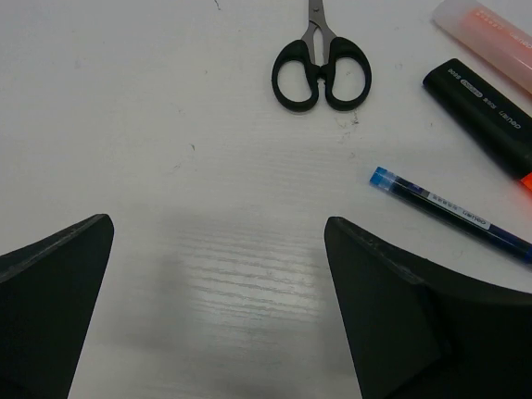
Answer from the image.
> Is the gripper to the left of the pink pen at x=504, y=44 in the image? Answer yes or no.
Yes
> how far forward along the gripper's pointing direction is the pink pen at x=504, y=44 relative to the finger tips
105 mm
